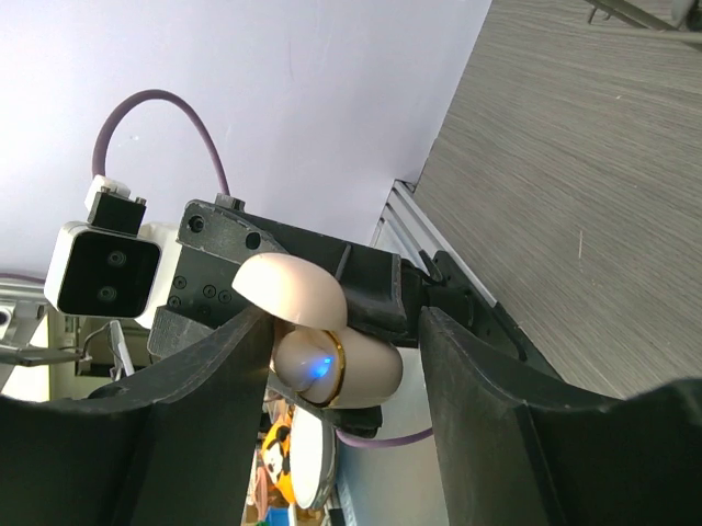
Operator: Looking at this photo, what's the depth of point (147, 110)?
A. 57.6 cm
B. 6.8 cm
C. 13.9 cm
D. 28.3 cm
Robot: A.
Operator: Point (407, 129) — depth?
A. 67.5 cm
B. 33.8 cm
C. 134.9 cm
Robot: A.
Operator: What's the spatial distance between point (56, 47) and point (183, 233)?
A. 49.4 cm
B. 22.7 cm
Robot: A.
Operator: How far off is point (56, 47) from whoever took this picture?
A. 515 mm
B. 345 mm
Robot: A.
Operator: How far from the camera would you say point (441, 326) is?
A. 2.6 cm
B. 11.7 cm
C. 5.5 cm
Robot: B.
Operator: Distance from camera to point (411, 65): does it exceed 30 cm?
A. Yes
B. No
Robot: A.
